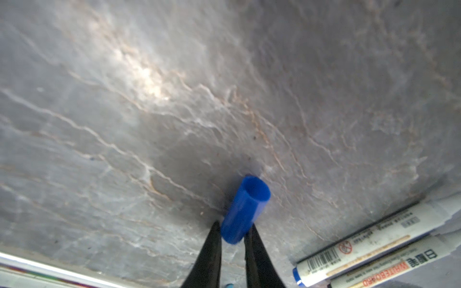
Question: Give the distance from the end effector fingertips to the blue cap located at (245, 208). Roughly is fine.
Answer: Approximately 3cm

